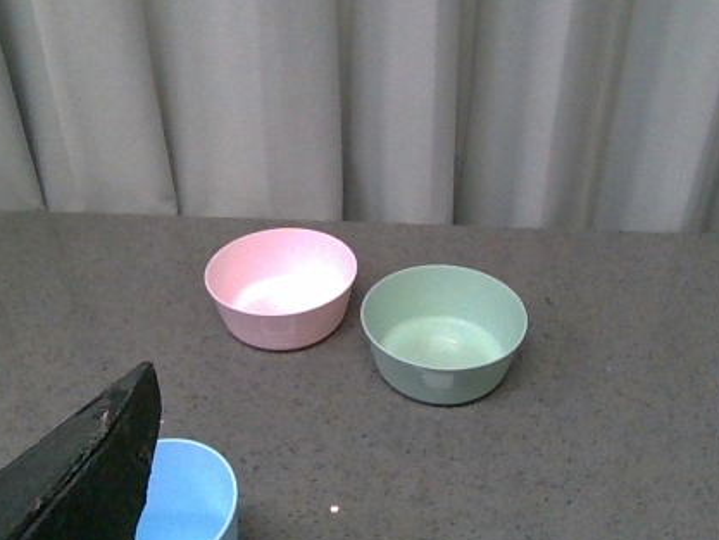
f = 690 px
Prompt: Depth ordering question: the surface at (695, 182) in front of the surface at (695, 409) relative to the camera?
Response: no

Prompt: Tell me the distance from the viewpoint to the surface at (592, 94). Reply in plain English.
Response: 65.4 centimeters, roughly.

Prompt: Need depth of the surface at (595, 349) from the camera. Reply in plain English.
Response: 53.3 centimeters, roughly.

